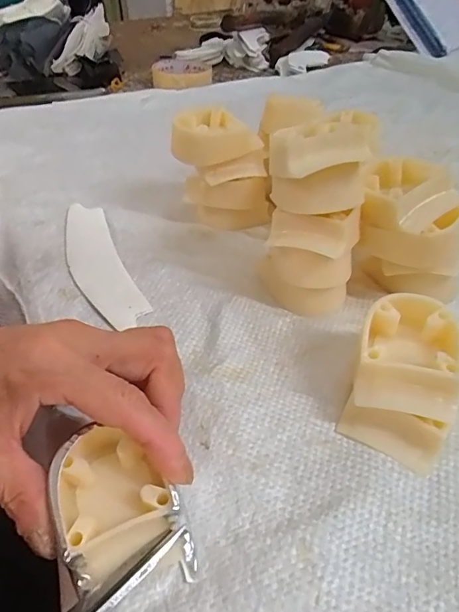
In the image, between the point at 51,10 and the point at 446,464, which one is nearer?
the point at 446,464

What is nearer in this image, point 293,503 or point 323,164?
point 293,503

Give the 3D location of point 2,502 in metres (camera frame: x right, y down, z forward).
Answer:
(-0.090, 0.078, 0.175)

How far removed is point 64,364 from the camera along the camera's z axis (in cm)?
17.2

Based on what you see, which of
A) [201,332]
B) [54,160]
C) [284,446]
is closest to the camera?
[284,446]

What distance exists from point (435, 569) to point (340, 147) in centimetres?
19.5

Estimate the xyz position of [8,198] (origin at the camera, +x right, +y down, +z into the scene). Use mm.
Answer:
(-189, -91, 377)

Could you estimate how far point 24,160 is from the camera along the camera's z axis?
0.421 m

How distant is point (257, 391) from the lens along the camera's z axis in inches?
9.17

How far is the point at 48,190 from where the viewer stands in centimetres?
38.2

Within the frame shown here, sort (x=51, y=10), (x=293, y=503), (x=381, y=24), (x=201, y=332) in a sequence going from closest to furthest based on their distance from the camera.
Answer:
(x=293, y=503) → (x=201, y=332) → (x=51, y=10) → (x=381, y=24)

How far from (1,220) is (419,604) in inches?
14.51

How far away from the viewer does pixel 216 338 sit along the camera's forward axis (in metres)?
0.261

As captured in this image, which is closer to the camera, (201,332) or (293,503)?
(293,503)

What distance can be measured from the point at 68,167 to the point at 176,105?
200mm

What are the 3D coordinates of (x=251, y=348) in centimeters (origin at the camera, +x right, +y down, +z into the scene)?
(1.3, 2.5, 25.8)

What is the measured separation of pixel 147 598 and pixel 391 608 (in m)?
0.090

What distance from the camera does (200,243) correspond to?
1.098 feet

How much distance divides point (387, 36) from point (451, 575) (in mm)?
990

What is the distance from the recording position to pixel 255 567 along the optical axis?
168 mm

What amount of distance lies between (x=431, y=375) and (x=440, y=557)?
0.073 m

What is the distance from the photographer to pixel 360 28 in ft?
2.891

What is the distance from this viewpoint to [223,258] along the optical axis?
32.1 centimetres
